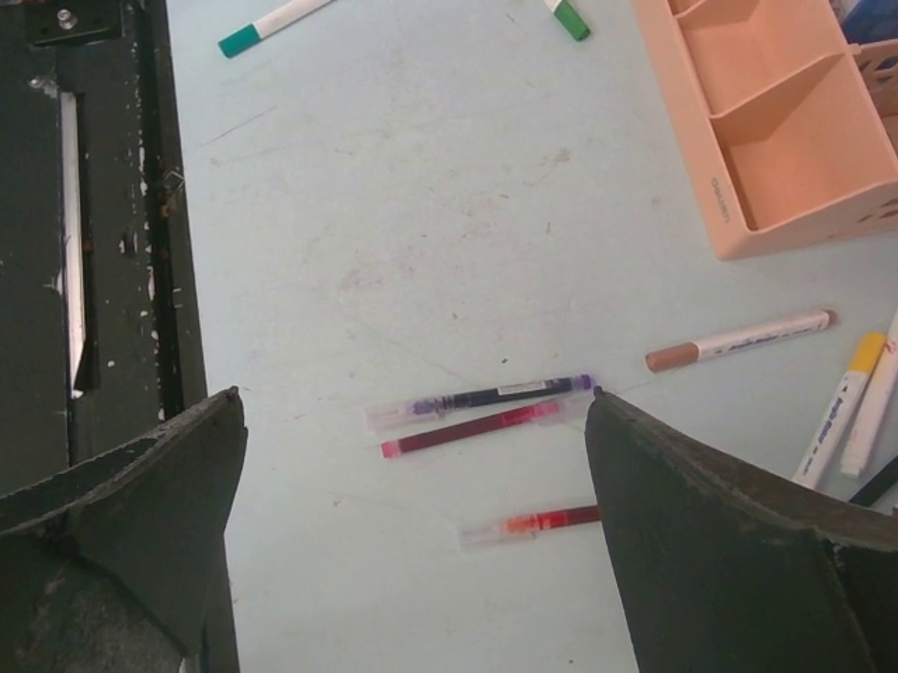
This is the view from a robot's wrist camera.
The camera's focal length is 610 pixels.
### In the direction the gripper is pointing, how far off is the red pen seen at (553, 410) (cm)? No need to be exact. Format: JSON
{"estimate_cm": 12}

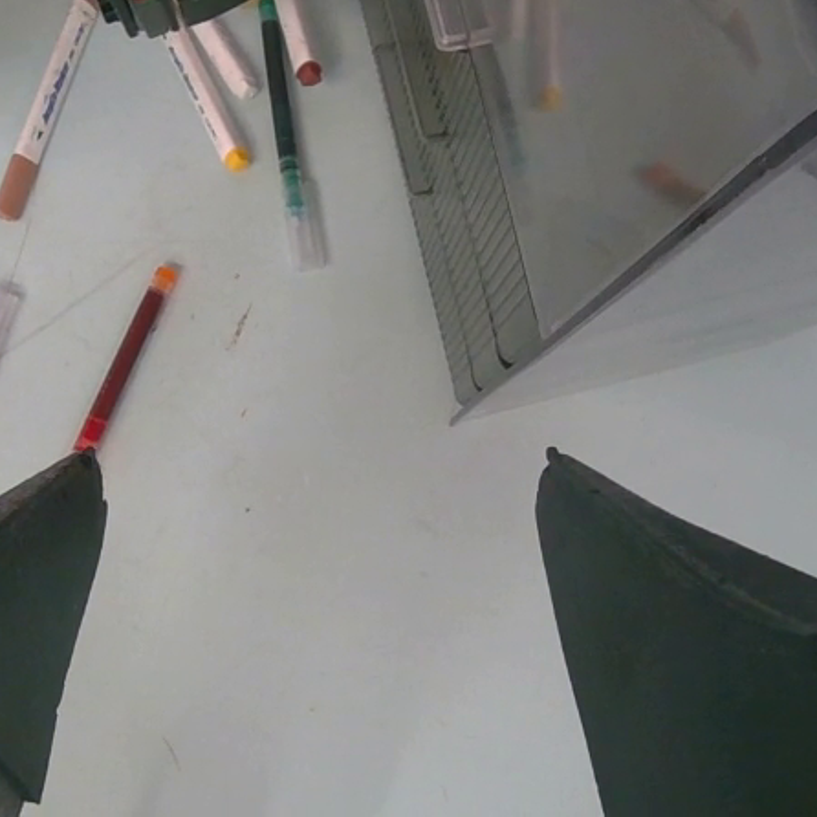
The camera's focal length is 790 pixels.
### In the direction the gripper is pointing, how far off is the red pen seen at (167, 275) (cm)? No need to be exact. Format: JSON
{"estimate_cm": 19}

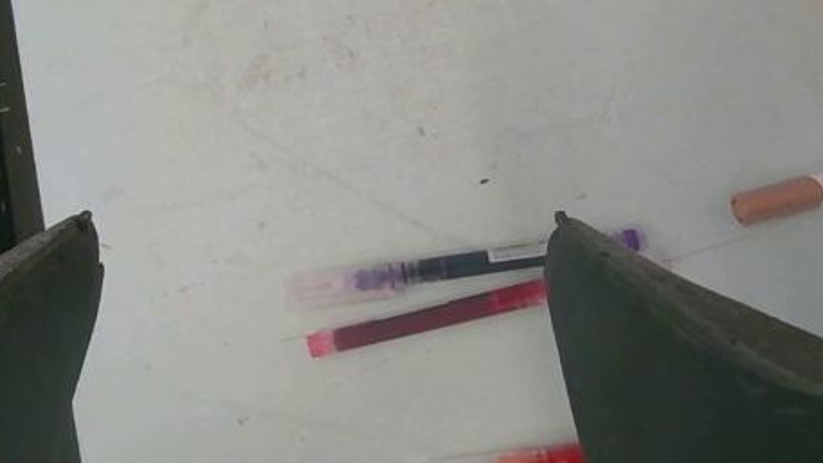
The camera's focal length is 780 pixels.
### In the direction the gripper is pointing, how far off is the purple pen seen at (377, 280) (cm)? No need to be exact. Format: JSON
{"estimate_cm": 7}

